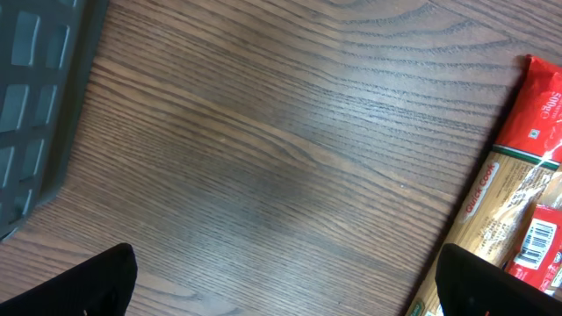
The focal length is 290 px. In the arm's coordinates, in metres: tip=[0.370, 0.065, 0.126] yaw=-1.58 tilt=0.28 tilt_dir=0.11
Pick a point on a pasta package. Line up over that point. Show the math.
Pasta package: at (523, 159)
Going straight down, the gripper lands at: (287, 171)
Error right in the picture ~ 0.162 m
Error up in the picture ~ 0.017 m
Picture right, in the arm's axes = (cos(yaw), sin(yaw)) = (cos(-1.58), sin(-1.58)) = (-0.009, -1.000)
Picture up, in the arm's axes = (-sin(yaw), cos(yaw)) = (1.000, -0.009)
Move = error right * picture right + error up * picture up = 0.162 * (-0.009, -1.000) + 0.017 * (1.000, -0.009) = (0.016, -0.162) m
Goal = tip + move = (0.370, 0.065) + (0.016, -0.162) = (0.386, -0.097) m
Distance to move = sqrt(0.016**2 + (-0.162)**2) = 0.163 m
Lined up to begin with (within 0.02 m)? 0.163 >= 0.02, so no
